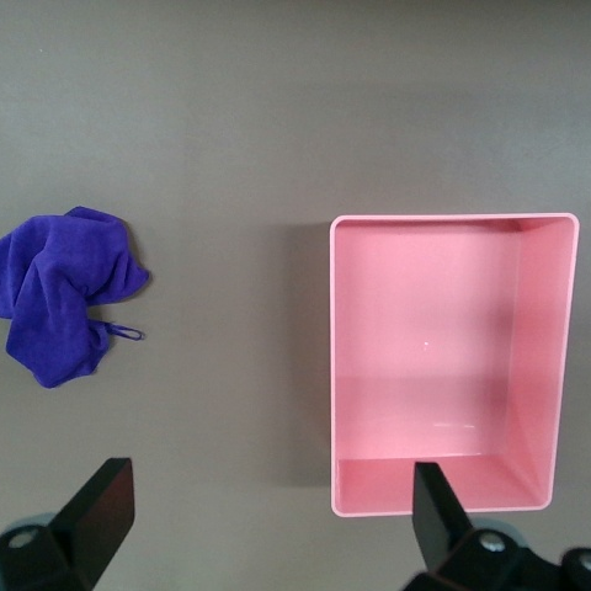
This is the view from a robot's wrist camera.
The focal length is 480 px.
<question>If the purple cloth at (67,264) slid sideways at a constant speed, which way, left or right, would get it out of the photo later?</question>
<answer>Right.</answer>
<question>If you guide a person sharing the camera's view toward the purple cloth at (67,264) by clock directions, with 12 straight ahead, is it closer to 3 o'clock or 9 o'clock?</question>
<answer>9 o'clock.</answer>
